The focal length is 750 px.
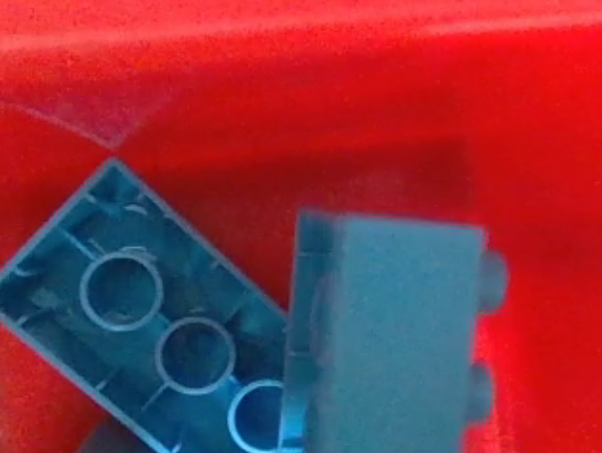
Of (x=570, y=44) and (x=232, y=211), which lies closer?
(x=570, y=44)

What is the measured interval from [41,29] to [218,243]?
0.258 ft

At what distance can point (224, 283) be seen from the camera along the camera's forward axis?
0.134 meters

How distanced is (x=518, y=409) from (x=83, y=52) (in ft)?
0.357

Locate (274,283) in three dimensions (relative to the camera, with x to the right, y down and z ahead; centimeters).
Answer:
(-0.5, 1.1, 14.9)

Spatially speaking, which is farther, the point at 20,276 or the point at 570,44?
the point at 20,276

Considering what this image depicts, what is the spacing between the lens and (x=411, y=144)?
151 mm

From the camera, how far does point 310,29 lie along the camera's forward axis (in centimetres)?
7.6

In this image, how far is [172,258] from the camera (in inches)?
5.23

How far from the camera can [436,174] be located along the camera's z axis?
0.152 meters

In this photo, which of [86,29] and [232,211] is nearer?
[86,29]

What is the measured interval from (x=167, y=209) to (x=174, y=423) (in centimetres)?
3.7

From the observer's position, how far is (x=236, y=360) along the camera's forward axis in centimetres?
13.1

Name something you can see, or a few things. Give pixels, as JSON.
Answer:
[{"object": "blue brick", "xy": [385, 385]}]

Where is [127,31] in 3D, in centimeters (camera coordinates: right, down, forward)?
(-1.6, -1.8, 7.5)

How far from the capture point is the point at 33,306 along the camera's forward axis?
0.425 ft

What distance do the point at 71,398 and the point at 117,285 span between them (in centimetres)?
3.2

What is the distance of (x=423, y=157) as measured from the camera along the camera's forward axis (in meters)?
0.152
